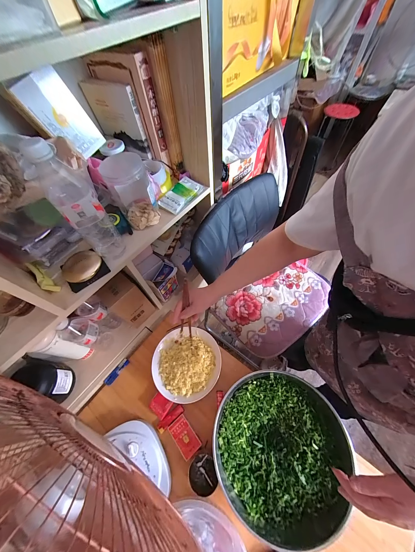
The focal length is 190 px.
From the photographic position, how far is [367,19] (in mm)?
1593

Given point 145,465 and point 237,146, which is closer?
point 145,465

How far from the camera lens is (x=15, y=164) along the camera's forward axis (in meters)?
0.296

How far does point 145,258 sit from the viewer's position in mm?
680

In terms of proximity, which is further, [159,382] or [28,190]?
[159,382]

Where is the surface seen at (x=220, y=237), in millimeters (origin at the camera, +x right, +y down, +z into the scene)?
(42, -128, 627)

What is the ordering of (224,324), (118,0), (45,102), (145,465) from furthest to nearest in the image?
(224,324)
(145,465)
(45,102)
(118,0)

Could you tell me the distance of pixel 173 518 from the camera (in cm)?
23.2

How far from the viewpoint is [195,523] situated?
38.3 centimetres

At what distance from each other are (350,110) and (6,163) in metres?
2.425

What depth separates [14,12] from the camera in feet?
0.647

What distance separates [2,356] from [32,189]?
0.298 metres

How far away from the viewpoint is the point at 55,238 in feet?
1.336

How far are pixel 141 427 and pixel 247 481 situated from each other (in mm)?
288

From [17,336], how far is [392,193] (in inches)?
22.93

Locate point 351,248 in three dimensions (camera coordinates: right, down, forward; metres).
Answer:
(0.172, -0.033, 0.228)

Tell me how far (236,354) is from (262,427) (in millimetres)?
653

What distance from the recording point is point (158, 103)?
1.399 ft

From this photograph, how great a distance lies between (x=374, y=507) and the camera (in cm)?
27.6

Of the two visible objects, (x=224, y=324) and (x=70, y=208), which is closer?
(x=70, y=208)

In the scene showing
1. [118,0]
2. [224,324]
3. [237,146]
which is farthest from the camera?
[224,324]

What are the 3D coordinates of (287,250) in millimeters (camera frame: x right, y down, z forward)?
(159, -51, 379)

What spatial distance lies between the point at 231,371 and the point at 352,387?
31.3 cm
